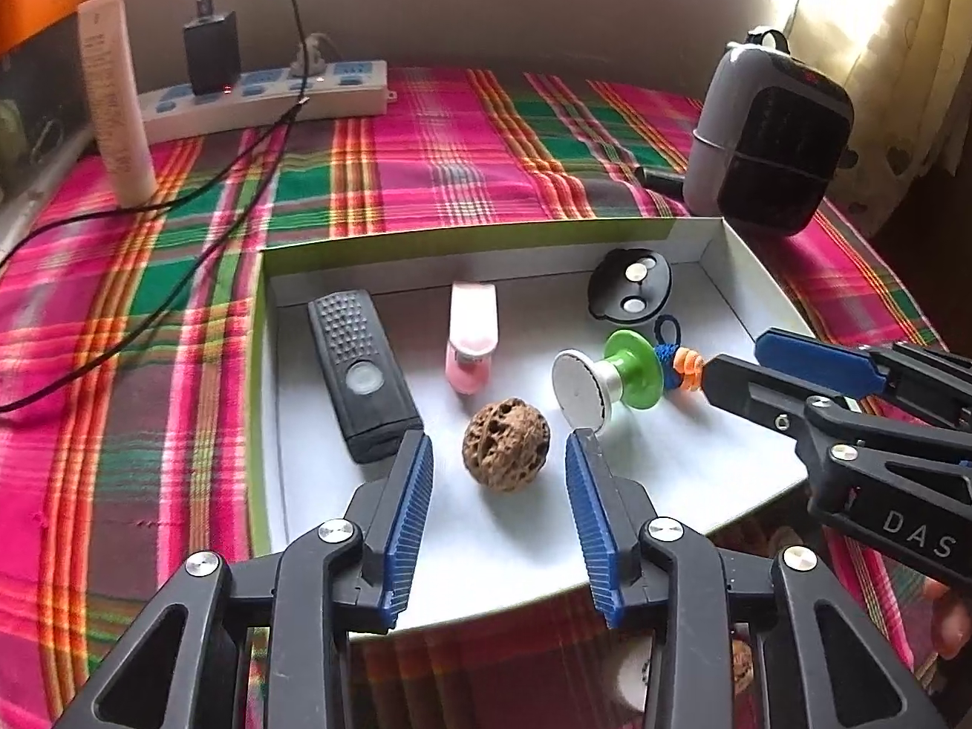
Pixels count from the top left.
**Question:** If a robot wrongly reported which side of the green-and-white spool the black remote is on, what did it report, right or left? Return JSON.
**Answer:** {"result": "right"}

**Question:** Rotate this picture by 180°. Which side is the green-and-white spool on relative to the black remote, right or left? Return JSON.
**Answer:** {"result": "left"}

